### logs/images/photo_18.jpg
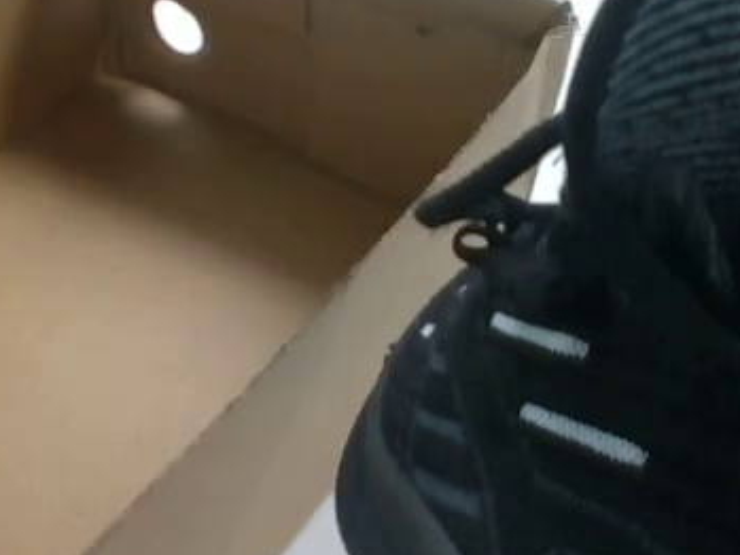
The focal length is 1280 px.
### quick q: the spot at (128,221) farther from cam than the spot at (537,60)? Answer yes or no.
yes

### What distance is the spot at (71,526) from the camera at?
around 42.5 centimetres

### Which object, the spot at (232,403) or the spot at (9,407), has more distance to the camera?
the spot at (9,407)

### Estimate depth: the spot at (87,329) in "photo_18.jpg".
around 48.1 centimetres

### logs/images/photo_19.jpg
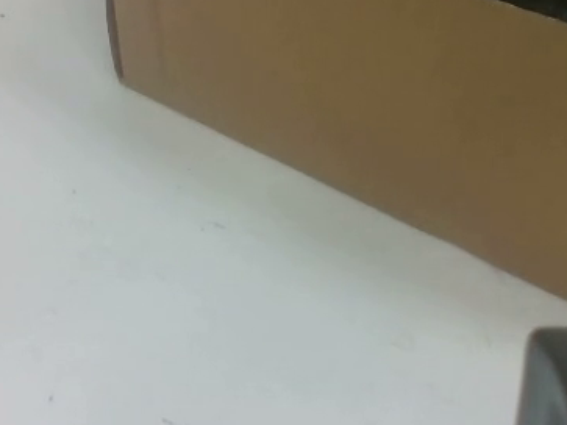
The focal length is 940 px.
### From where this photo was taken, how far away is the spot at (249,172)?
around 46.3 centimetres

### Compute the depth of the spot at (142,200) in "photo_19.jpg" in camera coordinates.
around 44.6 centimetres

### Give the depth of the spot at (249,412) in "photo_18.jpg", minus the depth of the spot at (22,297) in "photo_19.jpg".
-7.4 centimetres

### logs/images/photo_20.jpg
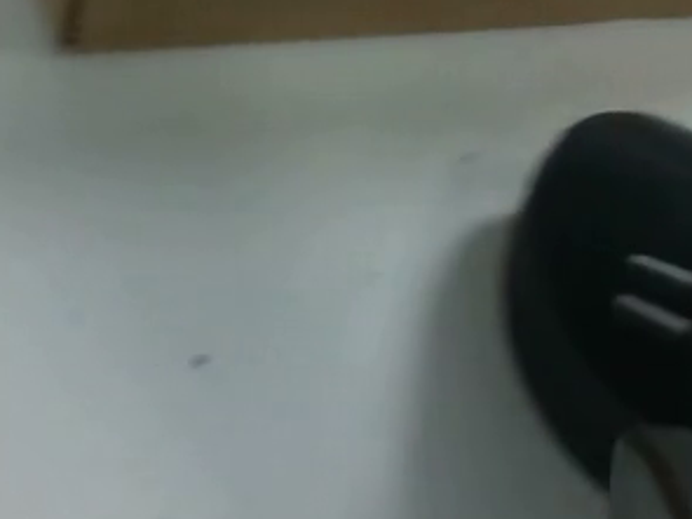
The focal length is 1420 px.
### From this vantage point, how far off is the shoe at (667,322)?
around 36.0 centimetres

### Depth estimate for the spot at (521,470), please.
around 38.0 centimetres

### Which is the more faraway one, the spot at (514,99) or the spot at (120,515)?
the spot at (514,99)

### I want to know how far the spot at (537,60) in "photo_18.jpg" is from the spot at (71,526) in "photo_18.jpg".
around 21.3 centimetres

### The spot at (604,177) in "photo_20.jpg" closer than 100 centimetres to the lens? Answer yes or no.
yes

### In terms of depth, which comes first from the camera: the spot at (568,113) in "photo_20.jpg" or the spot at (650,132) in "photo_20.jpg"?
the spot at (650,132) in "photo_20.jpg"

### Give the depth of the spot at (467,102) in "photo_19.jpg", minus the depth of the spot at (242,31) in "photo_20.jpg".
-5.7 centimetres

